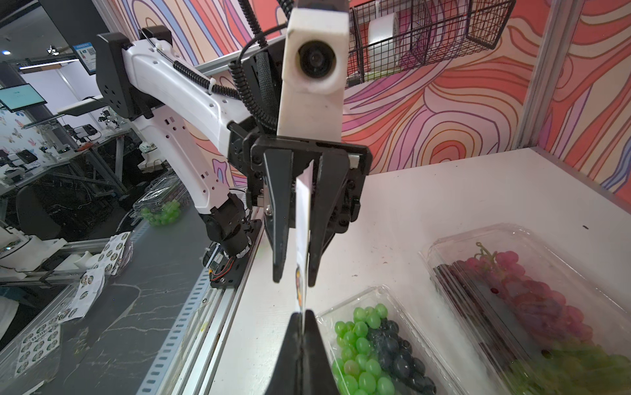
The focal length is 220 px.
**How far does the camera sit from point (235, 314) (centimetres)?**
around 43.2 centimetres

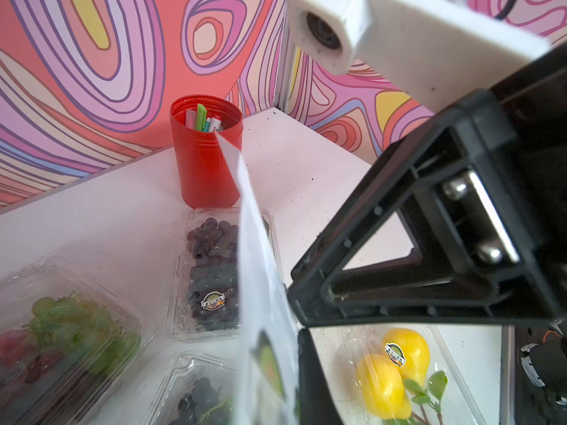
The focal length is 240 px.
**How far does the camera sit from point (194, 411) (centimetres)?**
around 24.3 centimetres

